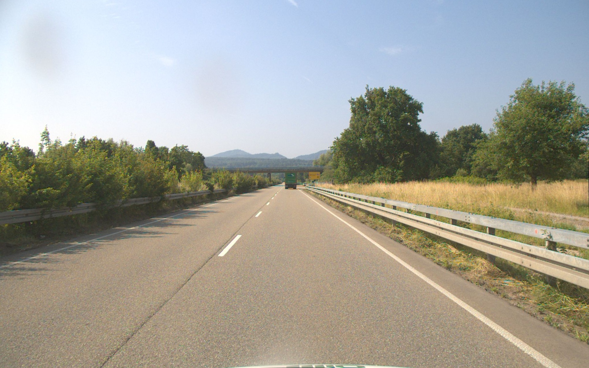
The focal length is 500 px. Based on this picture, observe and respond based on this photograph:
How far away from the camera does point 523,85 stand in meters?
34.9

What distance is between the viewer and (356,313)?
592cm

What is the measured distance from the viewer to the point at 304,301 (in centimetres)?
652

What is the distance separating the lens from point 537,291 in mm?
7033

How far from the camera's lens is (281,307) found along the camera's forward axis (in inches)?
244

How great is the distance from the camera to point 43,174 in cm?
1381

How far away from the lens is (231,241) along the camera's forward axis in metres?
13.0

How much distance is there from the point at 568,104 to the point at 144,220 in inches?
1056

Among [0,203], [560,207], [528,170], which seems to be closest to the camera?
[0,203]

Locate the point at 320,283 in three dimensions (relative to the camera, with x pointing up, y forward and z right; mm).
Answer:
(-1532, 7741, 336)

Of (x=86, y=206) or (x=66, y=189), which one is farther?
(x=86, y=206)

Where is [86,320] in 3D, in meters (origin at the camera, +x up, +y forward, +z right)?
(-1.49, 5.58, -2.40)

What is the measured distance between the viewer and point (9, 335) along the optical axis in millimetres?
5043

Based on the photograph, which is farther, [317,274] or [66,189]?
[66,189]

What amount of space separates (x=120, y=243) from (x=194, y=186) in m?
23.6

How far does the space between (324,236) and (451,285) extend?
23.3 feet

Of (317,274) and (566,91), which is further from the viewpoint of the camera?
(566,91)

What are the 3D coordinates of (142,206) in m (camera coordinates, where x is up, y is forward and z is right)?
(-1.15, 23.50, -7.44)

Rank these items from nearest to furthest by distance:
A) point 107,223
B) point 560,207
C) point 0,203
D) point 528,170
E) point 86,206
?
point 0,203 < point 86,206 < point 107,223 < point 560,207 < point 528,170

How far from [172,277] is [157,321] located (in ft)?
8.33

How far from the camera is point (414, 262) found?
9.73 m

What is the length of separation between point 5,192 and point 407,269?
9.30 m

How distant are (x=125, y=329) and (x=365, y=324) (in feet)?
8.53
